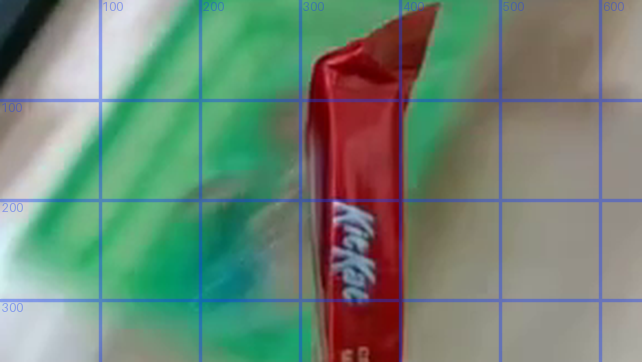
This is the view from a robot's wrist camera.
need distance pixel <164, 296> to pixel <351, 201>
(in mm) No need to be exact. 204 millimeters.
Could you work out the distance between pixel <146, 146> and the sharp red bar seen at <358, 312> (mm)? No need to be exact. 207 millimeters.
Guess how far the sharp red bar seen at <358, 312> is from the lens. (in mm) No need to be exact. 84 millimeters.
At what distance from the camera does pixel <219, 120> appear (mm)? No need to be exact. 305 millimeters.
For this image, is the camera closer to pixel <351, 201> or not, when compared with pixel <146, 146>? Yes.
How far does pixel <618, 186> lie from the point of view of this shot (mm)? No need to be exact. 263 millimeters.
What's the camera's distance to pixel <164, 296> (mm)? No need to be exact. 275 millimeters.
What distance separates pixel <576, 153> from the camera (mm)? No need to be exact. 274 millimeters.
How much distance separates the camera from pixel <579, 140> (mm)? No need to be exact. 277 millimeters.
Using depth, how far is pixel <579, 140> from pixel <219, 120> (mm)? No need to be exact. 143 millimeters.
